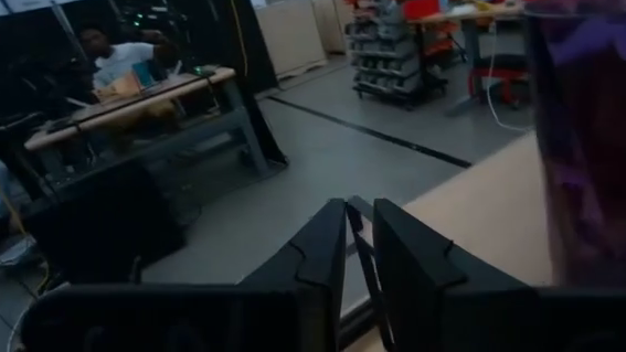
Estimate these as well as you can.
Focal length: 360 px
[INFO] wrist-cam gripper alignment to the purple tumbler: 0.060 m to the right, then 0.056 m up
